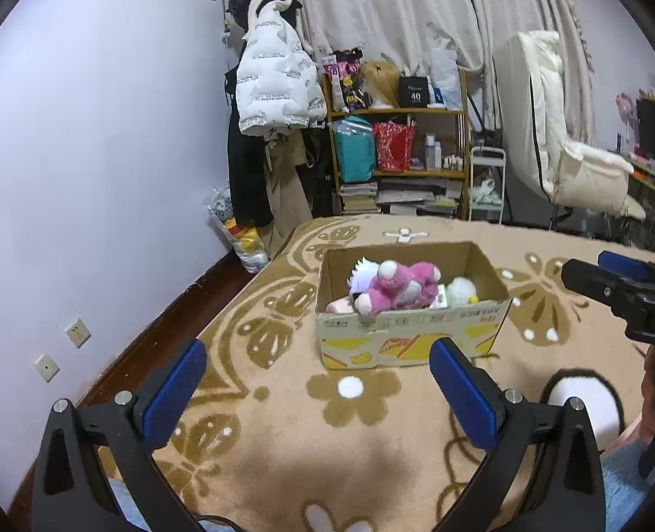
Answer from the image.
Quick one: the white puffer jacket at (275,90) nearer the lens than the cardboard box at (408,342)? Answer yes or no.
No.
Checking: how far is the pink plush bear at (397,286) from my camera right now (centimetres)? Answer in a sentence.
Relative to the camera, the pink plush bear at (397,286) sits at a depth of 25.9 cm.
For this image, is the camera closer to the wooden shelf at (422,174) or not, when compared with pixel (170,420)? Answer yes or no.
No.
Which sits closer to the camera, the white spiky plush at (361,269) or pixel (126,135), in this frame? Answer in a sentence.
Comparing the white spiky plush at (361,269) with pixel (126,135), the nearer to the camera is the white spiky plush at (361,269).
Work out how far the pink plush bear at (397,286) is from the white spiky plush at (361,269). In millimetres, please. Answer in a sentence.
Measured point to point, the pink plush bear at (397,286) and the white spiky plush at (361,269) are 83 mm apart.
